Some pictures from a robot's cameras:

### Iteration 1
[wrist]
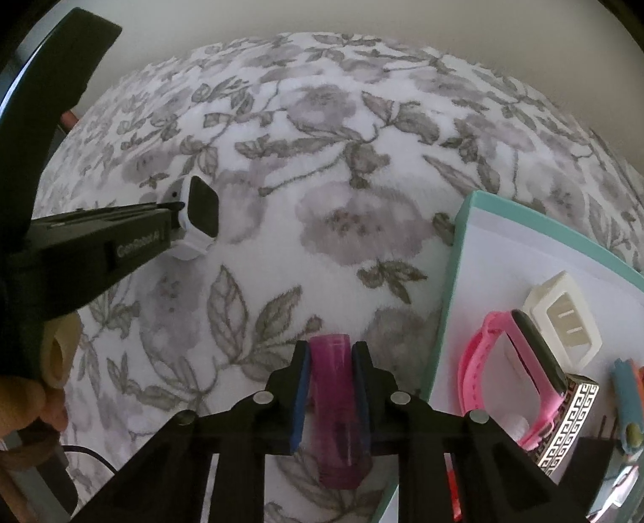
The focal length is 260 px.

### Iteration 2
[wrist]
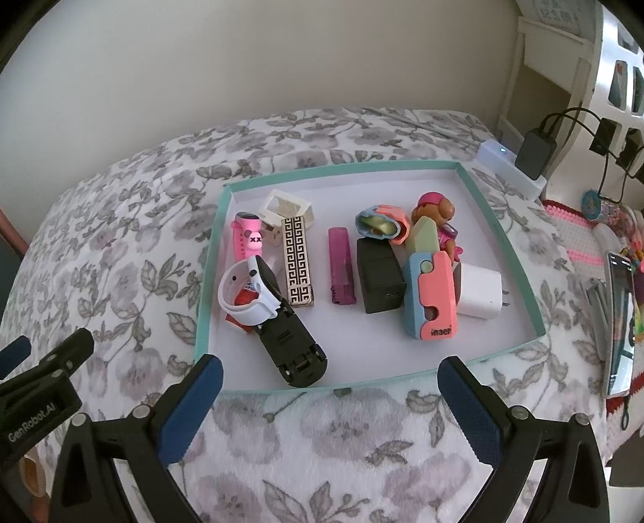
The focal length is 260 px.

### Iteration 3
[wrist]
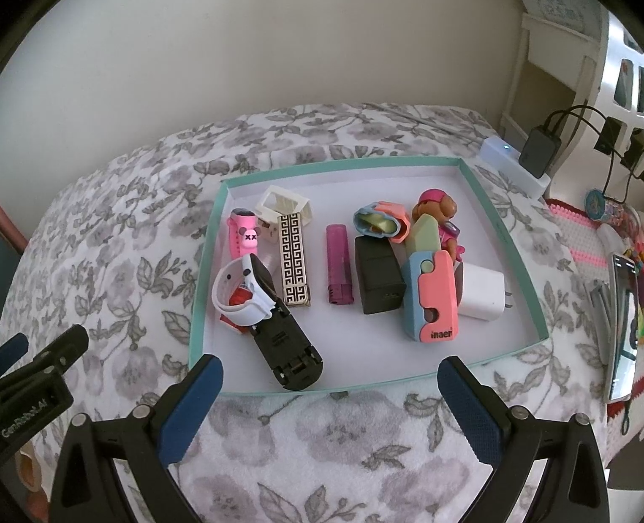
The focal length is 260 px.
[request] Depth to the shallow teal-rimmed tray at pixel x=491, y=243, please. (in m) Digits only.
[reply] 0.231
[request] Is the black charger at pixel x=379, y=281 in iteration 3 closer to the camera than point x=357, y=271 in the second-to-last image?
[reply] Yes.
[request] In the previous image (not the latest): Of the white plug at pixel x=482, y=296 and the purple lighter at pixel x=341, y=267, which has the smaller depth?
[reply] white plug
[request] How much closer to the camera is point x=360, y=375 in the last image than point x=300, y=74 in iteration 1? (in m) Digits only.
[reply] 0.035
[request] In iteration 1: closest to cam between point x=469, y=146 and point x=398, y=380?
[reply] point x=398, y=380
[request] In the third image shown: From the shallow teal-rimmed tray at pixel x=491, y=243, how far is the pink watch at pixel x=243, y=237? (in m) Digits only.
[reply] 0.242
